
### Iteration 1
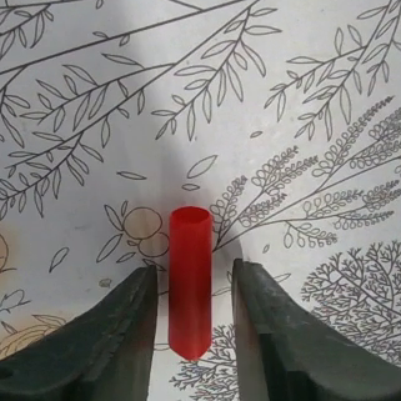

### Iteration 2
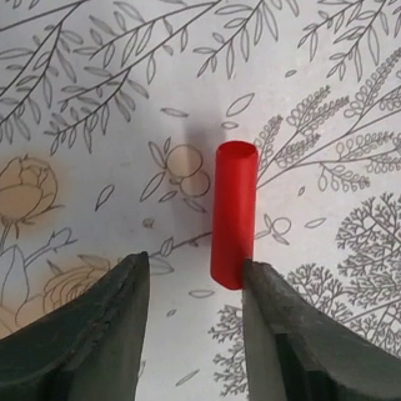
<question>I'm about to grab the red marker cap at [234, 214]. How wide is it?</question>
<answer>Approx. 12 mm.</answer>
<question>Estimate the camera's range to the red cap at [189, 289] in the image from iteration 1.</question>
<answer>Approx. 143 mm.</answer>
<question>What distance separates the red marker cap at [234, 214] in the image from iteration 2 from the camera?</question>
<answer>Approx. 145 mm.</answer>
